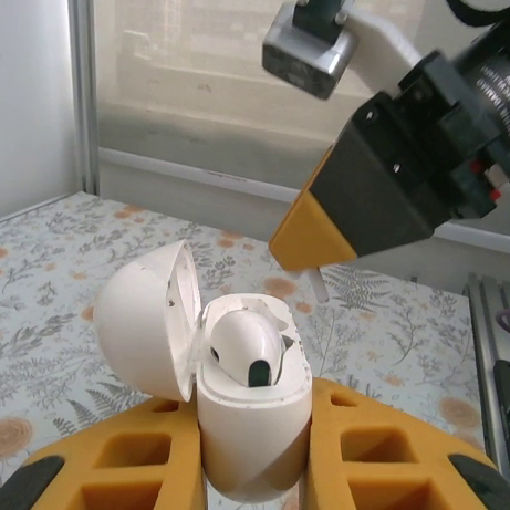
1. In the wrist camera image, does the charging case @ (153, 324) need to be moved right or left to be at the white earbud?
Right
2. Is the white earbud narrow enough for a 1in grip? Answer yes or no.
Yes
